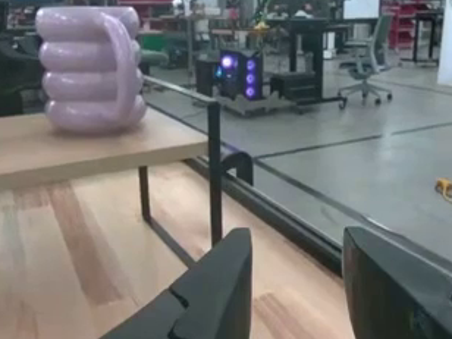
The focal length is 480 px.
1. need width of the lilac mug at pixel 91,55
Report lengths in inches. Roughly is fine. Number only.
3
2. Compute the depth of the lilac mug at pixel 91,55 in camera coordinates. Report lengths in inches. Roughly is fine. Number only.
15
